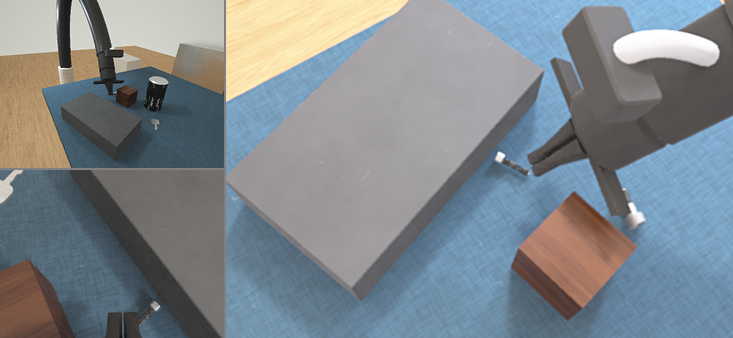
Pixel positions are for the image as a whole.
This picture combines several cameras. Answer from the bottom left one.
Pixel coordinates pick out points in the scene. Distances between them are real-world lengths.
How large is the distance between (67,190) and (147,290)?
13.1 cm

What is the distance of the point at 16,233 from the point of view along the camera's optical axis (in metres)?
0.21

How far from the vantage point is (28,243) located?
0.669 feet

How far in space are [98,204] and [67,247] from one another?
4.8 centimetres

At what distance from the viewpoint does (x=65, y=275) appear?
19.3 cm

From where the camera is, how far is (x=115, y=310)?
18.2 centimetres

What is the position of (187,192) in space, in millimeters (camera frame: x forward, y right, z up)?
(165, 58, 47)

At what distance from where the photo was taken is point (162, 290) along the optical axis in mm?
170

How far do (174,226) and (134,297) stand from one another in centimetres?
7.1

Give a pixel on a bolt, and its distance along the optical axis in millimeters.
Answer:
[149, 312], 175 millimeters

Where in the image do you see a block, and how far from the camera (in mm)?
(6, 317), 122 mm

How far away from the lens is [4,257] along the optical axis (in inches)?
7.82

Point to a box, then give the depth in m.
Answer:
[207,243], 0.149 m

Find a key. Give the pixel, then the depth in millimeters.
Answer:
[1,189], 223 millimeters

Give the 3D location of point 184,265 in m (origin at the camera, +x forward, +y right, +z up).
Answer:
(0.142, 0.048, -0.008)

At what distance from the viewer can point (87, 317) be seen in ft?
0.59

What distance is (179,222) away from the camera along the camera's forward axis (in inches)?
6.08
